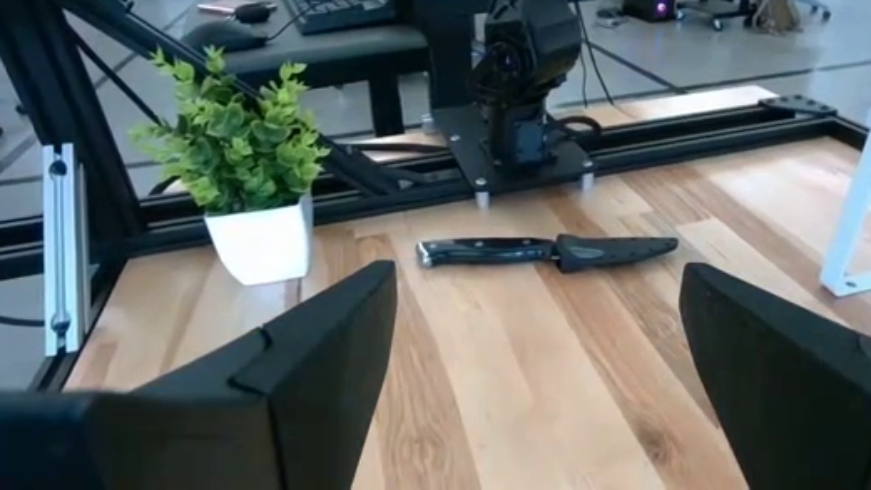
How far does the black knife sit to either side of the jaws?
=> 5.5 centimetres to the right.
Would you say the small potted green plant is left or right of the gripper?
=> Left.
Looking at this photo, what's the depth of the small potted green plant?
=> Approximately 35.1 centimetres.
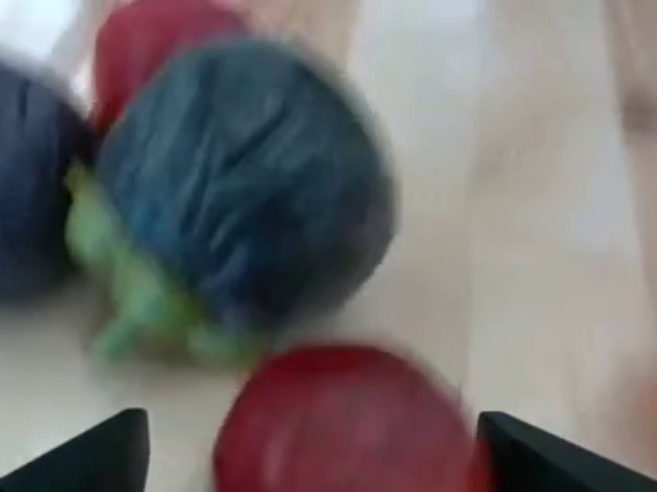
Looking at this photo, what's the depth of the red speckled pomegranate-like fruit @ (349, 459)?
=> Approximately 7.2 centimetres.
